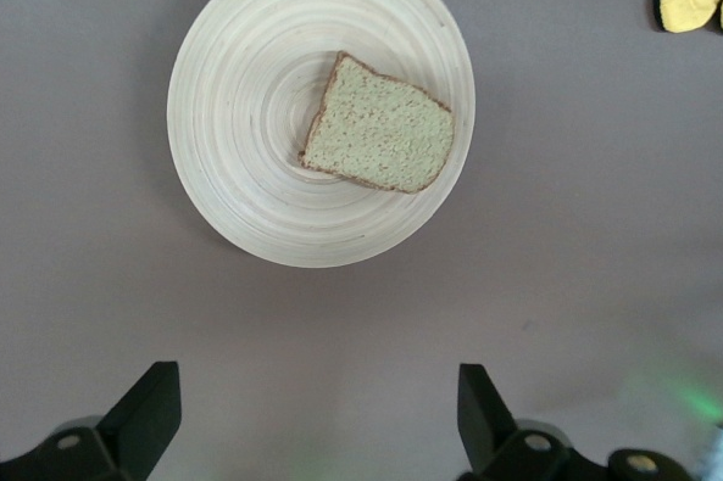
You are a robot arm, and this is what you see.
Prompt: What's the z-distance of the bread at x=382, y=134 from the camera? (in cm) Number only.
Response: 47.9

Prompt: What's the forward offset of the plate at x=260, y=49 from the fingertips along the tool axis? (in cm) Number only.
Response: 28.3

Prompt: how much sideways and how much vertical for the gripper to target the plate
(in cm) Number only. Positive means right and down.
Response: -7.1, -18.8

Prompt: In the wrist camera's image, what's the vertical gap between the bread at x=382, y=134 and the gripper's pointing direction? (in cm) Number only. Count down as positive.
Response: -11.4

Prompt: Sideways, where's the bread at x=382, y=134 compared to the fingertips? (in cm) Number only. Count right as positive.
Response: 4.3

